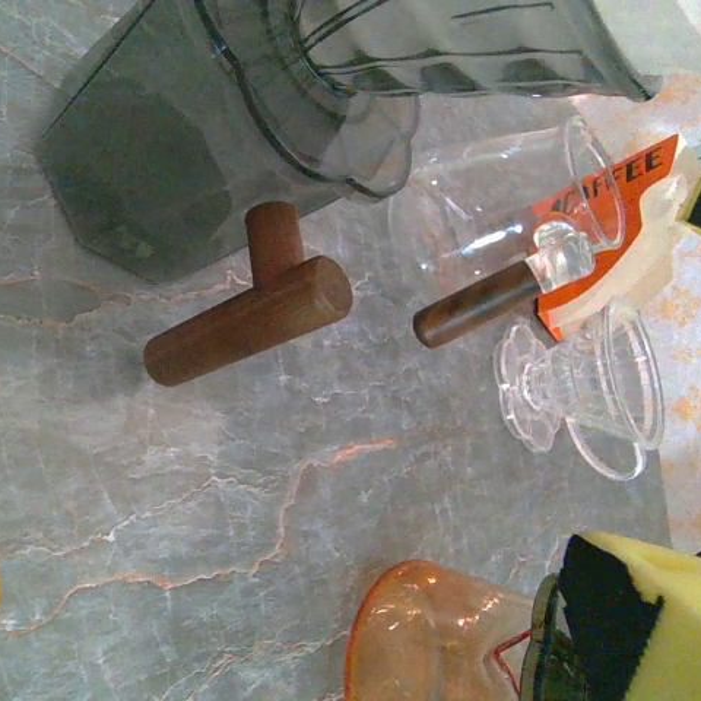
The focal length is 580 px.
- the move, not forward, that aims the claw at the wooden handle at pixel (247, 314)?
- Move 9 mm to the left and 8 mm up.
